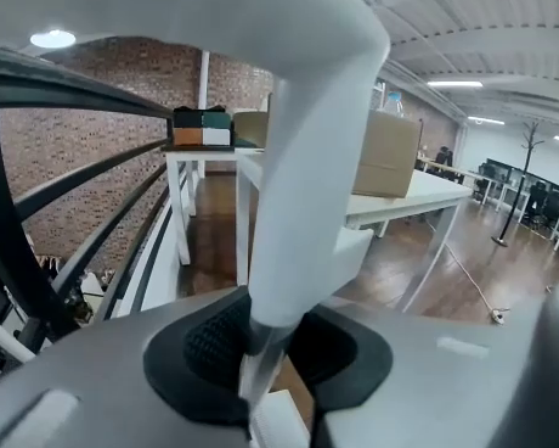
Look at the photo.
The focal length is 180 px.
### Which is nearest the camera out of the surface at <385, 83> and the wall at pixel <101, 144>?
the wall at pixel <101, 144>

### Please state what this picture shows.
The picture shows a wide-angle view of an indoor workspace with brick walls, white tables and cardboard boxes, partly blocked by a white curved object and the gripper in the foreground.

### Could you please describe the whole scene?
A grey gripper with black pads occupies the foreground, and a thick white curved object extends upward from it across the view. Behind it are white tables holding boxes on a brown floor, with a dark railing and a brick wall on the left. On the right, the room extends back to further desks and a dark coat stand beneath a white ceiling with bright lights.

